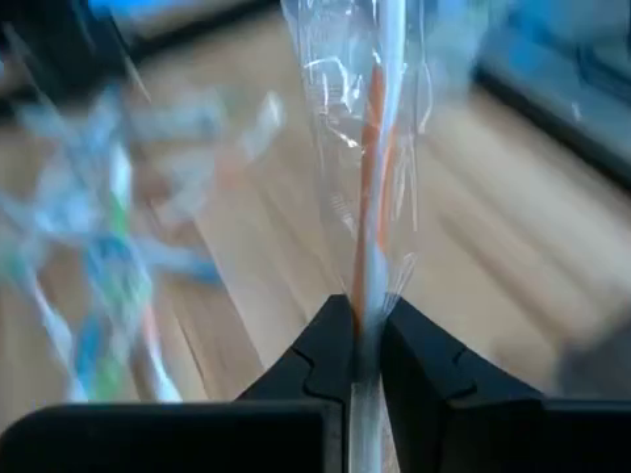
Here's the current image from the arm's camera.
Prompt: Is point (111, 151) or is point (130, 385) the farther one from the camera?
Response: point (111, 151)

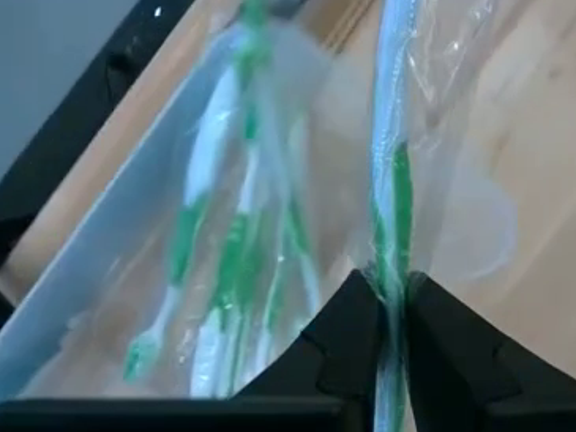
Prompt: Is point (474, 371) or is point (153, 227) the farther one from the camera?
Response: point (153, 227)

